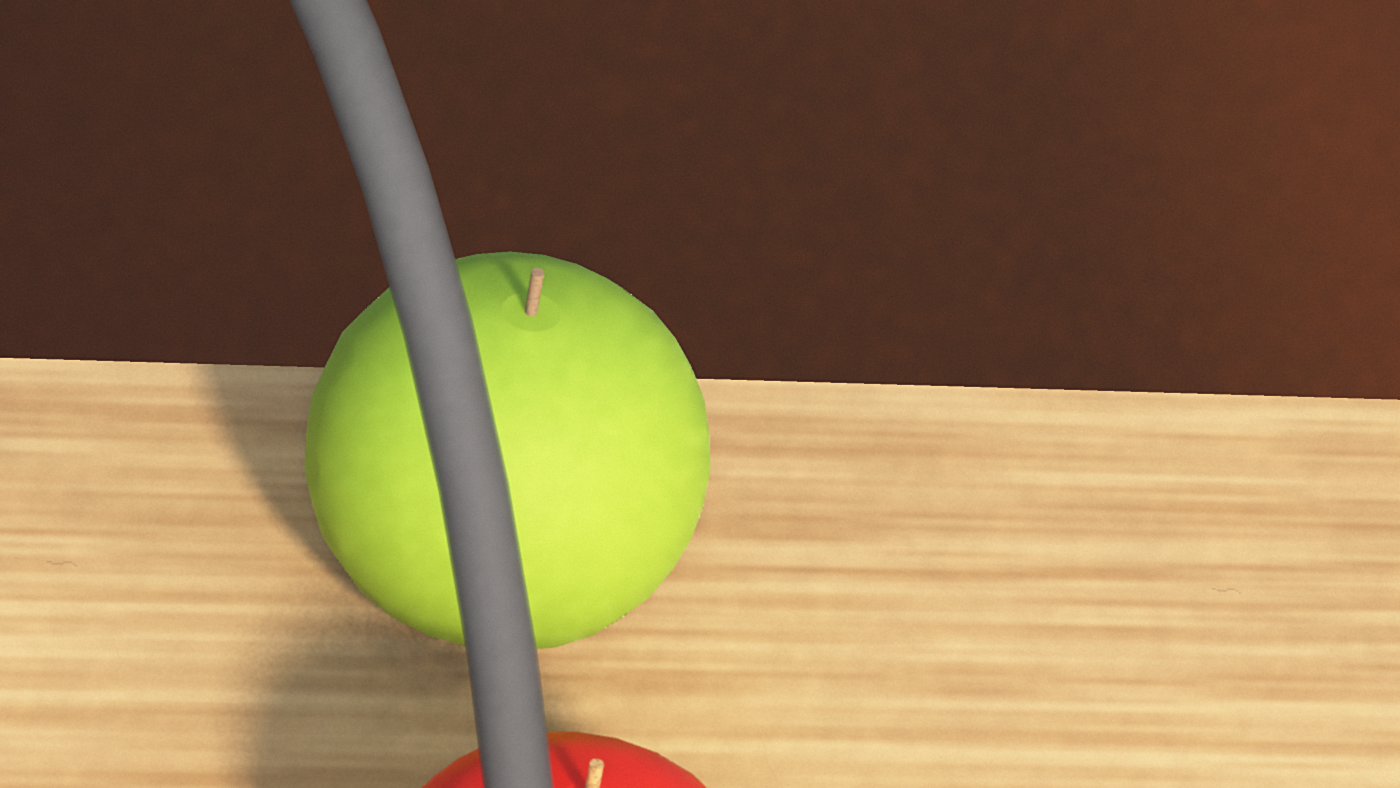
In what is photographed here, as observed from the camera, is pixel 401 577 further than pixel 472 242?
No

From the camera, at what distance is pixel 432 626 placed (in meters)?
1.046

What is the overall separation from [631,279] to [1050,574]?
4.028ft

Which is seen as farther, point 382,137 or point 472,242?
point 472,242

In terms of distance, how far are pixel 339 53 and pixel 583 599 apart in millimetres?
471

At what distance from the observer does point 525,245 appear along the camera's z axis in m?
2.339

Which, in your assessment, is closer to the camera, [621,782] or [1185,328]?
[621,782]

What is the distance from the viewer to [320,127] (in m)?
2.378

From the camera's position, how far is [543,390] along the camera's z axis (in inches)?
40.38

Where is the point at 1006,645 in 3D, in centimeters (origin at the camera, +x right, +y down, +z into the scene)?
(6.2, 5.1, 109.5)

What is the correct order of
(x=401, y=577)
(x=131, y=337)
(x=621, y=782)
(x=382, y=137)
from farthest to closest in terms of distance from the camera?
(x=131, y=337)
(x=401, y=577)
(x=621, y=782)
(x=382, y=137)

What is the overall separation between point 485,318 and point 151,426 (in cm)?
10.3

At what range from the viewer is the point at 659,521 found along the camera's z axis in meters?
1.039

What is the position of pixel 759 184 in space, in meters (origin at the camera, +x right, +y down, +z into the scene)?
(0.026, -0.093, 2.394)

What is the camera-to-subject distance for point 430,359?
1.888 feet

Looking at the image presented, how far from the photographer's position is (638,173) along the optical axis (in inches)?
93.98

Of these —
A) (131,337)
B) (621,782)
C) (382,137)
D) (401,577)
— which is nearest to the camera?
(382,137)

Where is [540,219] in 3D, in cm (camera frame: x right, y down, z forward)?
(-7.0, -7.6, 235.4)

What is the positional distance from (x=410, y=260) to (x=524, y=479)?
1.474ft

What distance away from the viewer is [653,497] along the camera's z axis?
103.5cm

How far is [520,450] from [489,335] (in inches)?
0.97

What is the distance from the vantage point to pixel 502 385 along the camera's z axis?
1025 mm

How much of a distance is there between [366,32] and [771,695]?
1.679 feet
